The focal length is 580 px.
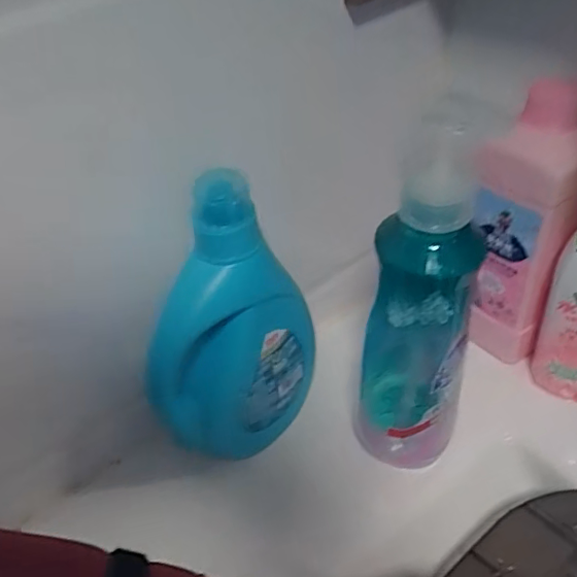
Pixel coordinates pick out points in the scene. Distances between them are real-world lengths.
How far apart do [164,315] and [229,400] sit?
8.8cm

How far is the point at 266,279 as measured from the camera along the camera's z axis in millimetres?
409

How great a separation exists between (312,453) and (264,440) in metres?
0.049

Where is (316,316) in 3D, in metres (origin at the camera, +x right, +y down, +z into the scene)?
(0.029, 0.029, 0.586)

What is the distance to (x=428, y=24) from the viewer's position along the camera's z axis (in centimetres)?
51.3

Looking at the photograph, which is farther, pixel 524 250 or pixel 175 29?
pixel 524 250

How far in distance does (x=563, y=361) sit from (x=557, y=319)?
4.8cm

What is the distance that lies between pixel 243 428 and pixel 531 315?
26.7cm

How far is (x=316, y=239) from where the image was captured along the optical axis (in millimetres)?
775

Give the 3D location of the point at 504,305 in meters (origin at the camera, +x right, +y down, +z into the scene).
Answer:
(0.191, 0.015, 0.511)

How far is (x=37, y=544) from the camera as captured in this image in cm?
30.0

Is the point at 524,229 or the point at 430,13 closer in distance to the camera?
the point at 524,229

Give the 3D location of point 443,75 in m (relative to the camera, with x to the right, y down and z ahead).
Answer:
(0.158, -0.217, 0.590)

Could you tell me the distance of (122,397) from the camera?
462 millimetres

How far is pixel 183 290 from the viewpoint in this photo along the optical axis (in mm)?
398

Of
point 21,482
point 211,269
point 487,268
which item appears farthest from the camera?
point 487,268

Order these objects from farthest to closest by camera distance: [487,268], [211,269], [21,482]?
[487,268] > [21,482] > [211,269]

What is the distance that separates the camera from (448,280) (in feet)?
1.110

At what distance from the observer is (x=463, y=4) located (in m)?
0.511

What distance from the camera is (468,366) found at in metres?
0.571

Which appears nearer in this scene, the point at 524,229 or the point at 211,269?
the point at 211,269

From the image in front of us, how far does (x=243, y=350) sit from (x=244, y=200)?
115 millimetres

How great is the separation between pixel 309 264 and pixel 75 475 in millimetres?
421
